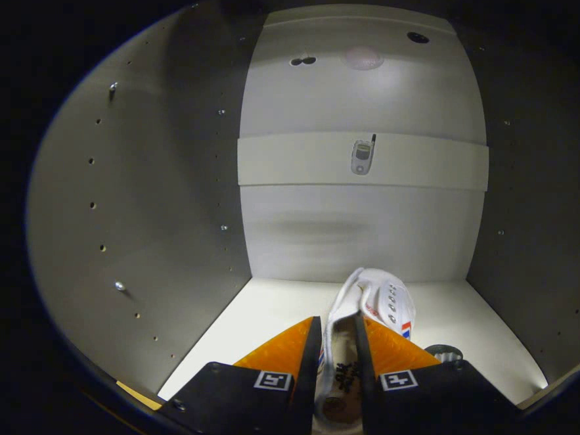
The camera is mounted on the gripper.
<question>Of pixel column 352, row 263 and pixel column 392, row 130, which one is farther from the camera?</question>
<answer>pixel column 352, row 263</answer>
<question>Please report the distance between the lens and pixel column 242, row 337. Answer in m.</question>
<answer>0.195 m</answer>
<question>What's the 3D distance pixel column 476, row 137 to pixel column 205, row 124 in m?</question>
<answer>0.338 m</answer>
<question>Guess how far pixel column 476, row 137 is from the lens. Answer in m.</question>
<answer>0.187 m</answer>
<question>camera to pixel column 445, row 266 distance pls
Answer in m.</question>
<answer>0.245 m</answer>
